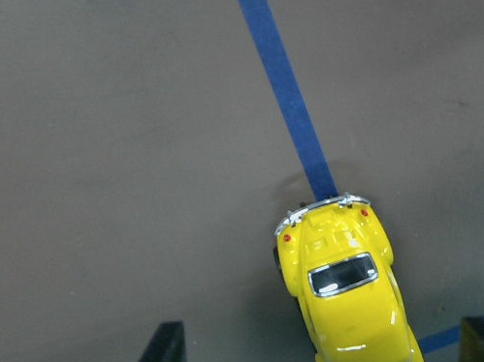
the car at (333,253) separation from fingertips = 2.9 cm
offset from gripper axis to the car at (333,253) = 0.6 cm right, 2.2 cm up
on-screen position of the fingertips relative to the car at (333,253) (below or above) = below
